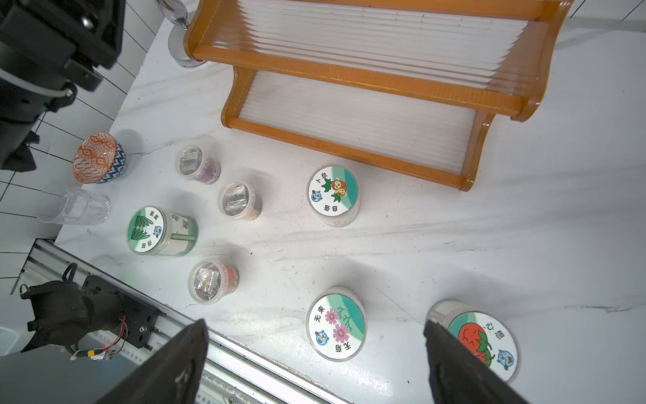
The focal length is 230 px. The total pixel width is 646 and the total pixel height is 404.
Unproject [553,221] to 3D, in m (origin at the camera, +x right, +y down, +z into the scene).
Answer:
(0.361, 0.029, 0.379)

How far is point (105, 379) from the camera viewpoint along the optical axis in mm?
429

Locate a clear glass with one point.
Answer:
(77,210)

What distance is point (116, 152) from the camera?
19.37 inches

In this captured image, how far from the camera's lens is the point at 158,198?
0.509 m

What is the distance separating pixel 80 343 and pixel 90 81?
1.796ft

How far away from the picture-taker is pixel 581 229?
37.1cm

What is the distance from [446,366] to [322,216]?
0.278m

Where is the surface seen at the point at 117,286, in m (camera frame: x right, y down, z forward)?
(-0.436, 0.167, 0.472)

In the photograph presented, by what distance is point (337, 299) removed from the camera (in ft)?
1.048

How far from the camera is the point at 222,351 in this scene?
0.410m

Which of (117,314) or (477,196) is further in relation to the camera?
(117,314)

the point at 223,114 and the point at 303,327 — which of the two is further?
the point at 223,114

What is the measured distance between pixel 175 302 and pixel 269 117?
1.317 ft

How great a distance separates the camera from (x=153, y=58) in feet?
2.018

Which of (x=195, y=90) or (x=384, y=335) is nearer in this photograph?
(x=384, y=335)

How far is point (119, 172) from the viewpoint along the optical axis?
51.4 centimetres

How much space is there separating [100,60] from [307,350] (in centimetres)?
42.5
